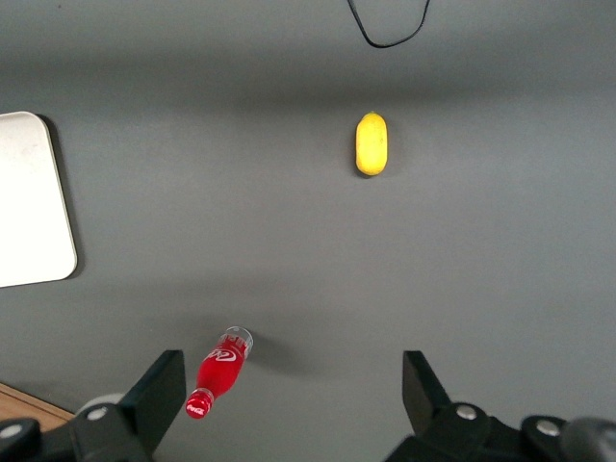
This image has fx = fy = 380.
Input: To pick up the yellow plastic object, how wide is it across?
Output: 4.1 cm
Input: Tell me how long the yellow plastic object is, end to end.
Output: 8.7 cm
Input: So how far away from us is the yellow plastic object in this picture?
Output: 50.7 cm
